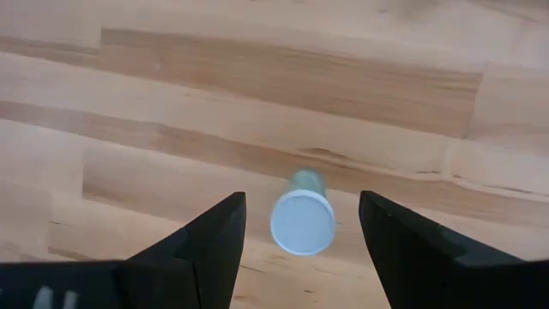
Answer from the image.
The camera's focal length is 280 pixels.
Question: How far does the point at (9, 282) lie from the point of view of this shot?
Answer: approximately 1.4 inches

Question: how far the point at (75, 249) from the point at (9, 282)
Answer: approximately 8.0 inches

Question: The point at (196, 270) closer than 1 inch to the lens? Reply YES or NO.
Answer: NO

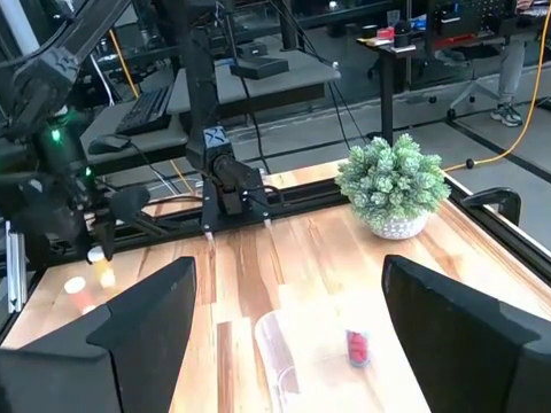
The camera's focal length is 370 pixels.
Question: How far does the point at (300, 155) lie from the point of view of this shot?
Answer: approximately 116.8 inches

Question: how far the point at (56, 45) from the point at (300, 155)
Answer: approximately 101.8 inches

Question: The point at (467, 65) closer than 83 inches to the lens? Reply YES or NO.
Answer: NO

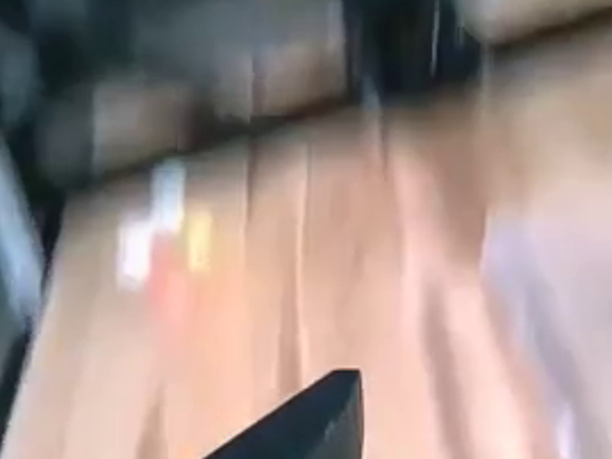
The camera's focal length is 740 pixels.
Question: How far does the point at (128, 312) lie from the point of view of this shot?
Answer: approximately 24.0 inches

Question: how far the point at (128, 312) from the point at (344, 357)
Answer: approximately 7.9 inches

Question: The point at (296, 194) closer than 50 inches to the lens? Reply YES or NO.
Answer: YES

